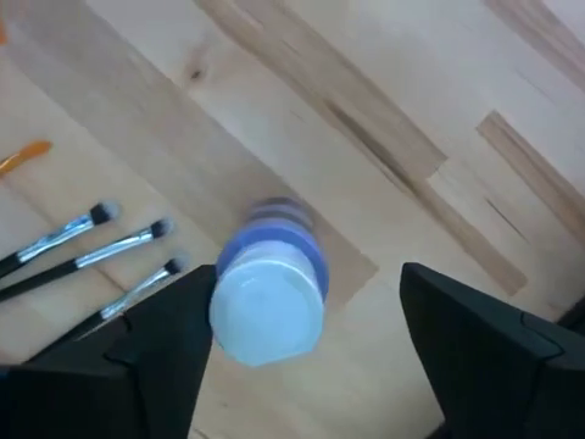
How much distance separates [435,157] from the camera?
18.3 centimetres

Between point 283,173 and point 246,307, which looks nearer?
point 246,307

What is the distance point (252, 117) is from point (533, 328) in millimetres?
141

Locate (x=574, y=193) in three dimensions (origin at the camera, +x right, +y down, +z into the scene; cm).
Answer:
(13.0, -1.2, 18.5)

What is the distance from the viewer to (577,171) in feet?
0.600

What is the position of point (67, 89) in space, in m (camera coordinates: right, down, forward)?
(-0.104, -0.060, 0.178)

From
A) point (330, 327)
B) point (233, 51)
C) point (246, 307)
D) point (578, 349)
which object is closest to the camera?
point (578, 349)

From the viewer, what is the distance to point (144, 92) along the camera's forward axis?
0.585 ft

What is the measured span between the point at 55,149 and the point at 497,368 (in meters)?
0.196

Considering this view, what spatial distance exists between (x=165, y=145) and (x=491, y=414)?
0.530ft

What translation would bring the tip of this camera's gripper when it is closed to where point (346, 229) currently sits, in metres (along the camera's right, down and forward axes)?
(0.018, -0.013, 0.080)

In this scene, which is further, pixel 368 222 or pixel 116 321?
pixel 368 222

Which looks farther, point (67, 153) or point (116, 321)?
point (67, 153)

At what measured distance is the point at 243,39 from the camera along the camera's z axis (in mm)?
174

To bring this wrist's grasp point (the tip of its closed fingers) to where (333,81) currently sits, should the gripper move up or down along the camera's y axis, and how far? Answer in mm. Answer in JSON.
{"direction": "up", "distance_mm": 79}

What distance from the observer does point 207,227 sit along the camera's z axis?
0.190 metres

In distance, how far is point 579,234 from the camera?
0.618 feet

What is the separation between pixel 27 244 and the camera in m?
0.192

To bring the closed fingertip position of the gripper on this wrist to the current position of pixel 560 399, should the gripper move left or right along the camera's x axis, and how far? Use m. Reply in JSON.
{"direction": "right", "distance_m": 0.032}

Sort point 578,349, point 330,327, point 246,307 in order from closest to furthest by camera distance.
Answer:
point 578,349
point 246,307
point 330,327

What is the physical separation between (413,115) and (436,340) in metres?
0.118

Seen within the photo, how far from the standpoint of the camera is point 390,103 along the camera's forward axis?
17.8 centimetres

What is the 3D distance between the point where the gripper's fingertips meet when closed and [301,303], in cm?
1.9

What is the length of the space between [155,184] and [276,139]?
61 millimetres

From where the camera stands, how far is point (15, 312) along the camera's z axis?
19.9cm

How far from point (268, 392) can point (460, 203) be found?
134 mm

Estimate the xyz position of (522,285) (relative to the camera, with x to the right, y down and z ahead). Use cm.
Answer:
(11.1, 3.2, 19.3)
